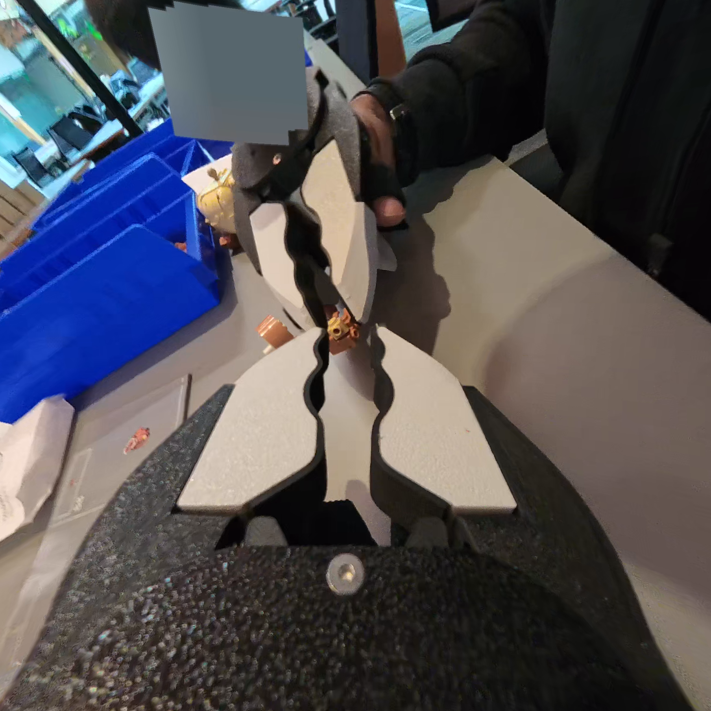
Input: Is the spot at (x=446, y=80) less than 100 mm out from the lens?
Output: No
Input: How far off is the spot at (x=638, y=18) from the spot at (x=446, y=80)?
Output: Around 128 mm
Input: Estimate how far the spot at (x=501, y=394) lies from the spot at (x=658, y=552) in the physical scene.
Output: Around 81 mm
